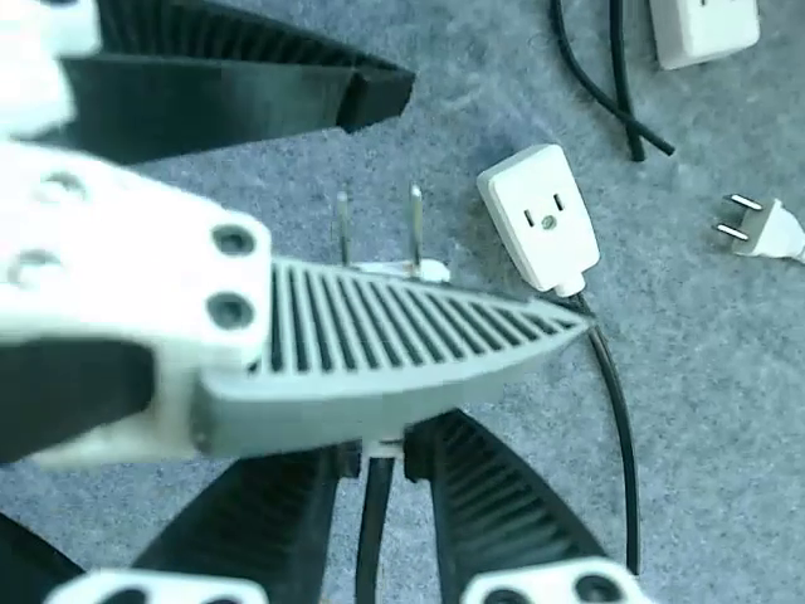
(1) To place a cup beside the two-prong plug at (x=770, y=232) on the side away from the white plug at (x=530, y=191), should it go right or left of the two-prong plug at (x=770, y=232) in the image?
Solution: right
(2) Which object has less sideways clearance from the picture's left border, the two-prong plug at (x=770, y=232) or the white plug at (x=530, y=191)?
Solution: the white plug
